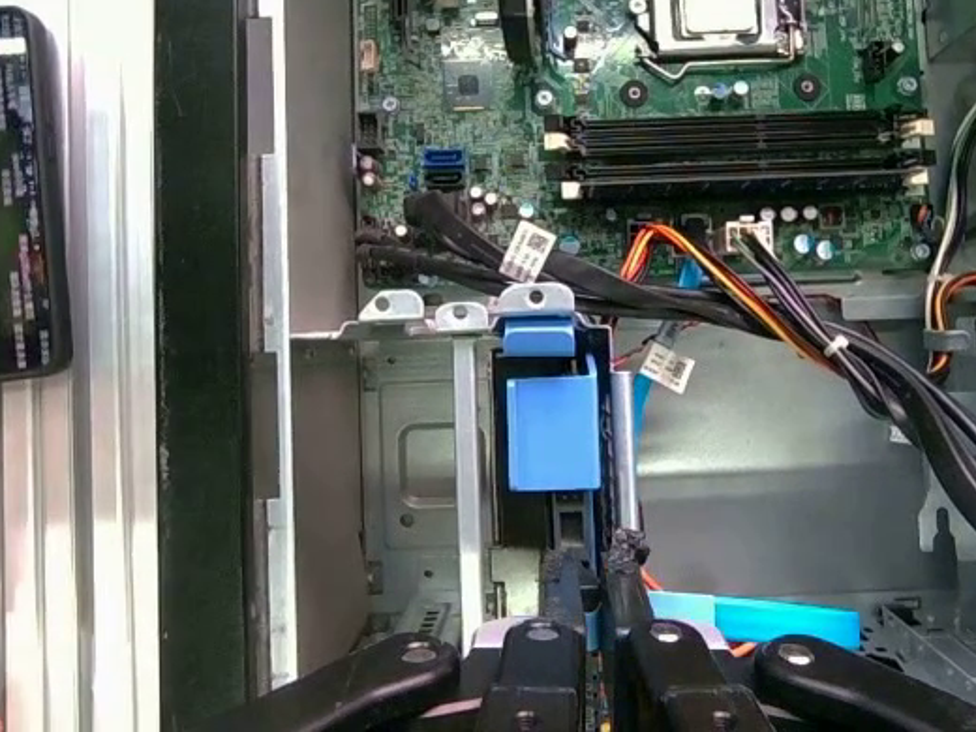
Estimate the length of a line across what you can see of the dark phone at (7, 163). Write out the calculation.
Physical size ≈ 16.6 cm
Opposite edges: (7, 8), (7, 380)
Size in pixels = 380 − 8 = 372 px
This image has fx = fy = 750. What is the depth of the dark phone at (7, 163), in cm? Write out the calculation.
Depth = focal length × physical size / size in pixels = 750 × 16.6 / 372 = 33.5 cm
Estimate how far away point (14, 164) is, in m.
0.325
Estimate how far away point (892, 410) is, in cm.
24.9
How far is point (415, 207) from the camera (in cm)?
27.5
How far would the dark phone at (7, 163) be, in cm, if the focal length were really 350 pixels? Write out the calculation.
Depth = focal length × physical size / size in pixels = 350 × 16.6 / 372 = 15.6 cm
